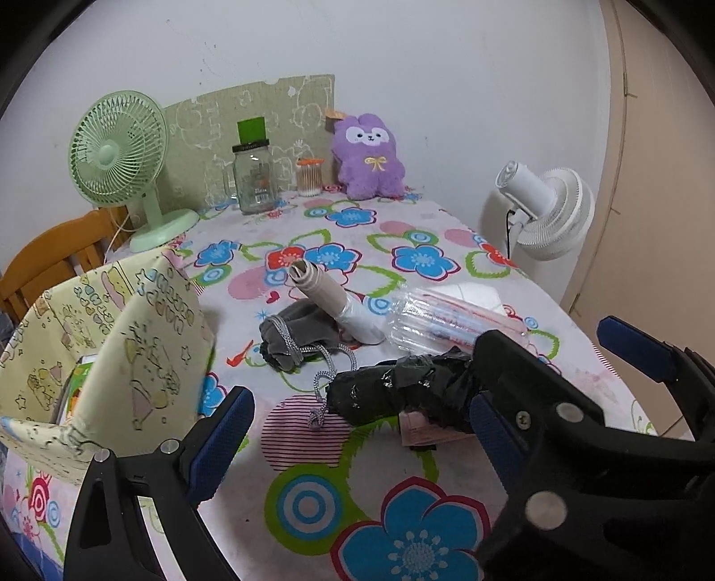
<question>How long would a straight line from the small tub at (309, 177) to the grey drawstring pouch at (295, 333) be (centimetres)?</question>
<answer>45.6 cm</answer>
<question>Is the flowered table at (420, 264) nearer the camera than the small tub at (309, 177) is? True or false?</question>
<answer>true</answer>
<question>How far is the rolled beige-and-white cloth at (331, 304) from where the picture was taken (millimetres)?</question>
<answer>163 mm</answer>
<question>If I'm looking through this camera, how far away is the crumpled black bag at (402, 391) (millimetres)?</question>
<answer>142 mm</answer>
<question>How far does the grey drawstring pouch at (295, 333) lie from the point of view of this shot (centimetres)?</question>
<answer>18.2 cm</answer>
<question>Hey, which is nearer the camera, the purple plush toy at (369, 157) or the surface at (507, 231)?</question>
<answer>the purple plush toy at (369, 157)</answer>
